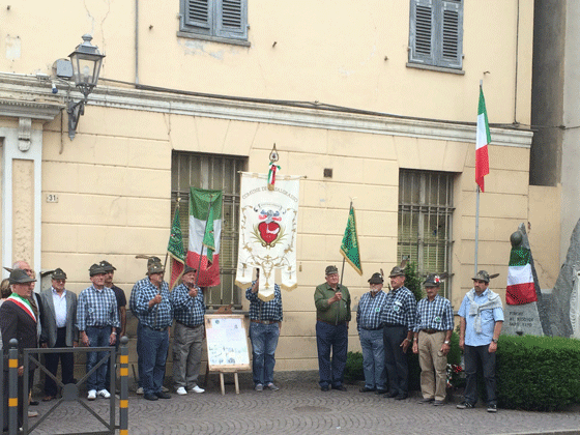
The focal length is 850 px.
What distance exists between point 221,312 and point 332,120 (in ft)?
10.9

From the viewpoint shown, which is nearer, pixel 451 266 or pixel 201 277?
pixel 201 277

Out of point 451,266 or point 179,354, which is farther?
point 451,266

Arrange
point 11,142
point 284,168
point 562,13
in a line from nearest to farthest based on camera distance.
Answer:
1. point 11,142
2. point 284,168
3. point 562,13

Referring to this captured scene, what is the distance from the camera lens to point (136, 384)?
1114 centimetres

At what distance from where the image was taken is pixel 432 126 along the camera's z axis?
44.0 feet

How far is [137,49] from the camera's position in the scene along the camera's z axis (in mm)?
11339

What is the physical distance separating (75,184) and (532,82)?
845 centimetres

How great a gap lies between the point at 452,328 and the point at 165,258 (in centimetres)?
386

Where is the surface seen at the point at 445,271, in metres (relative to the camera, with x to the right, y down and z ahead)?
(2.50, 0.87, 13.85)

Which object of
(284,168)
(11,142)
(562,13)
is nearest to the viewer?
(11,142)

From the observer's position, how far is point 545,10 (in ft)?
49.3

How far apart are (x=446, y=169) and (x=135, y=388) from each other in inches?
235

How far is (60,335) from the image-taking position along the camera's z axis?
10285 millimetres

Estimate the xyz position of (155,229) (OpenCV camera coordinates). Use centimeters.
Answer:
(-183, 16, 1150)

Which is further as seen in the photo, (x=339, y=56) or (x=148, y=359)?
(x=339, y=56)

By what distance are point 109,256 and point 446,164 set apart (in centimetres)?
561

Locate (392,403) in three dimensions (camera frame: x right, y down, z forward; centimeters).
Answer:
(128, 235, 1083)

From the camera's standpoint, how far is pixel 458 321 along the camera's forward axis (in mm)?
13722

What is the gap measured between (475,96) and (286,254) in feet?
14.7

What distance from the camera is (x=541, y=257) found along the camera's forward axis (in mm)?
14275

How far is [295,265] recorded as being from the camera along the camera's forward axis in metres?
11.8

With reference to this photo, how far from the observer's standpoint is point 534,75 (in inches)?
596
